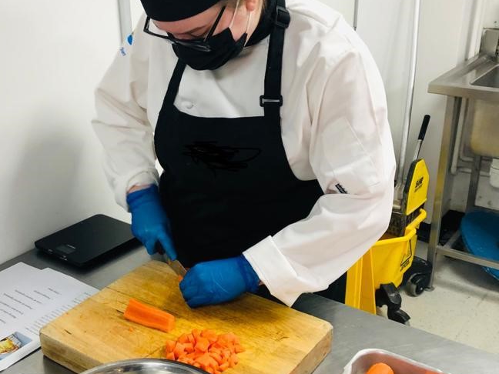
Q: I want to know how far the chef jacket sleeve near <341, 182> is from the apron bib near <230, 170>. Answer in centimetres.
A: 20
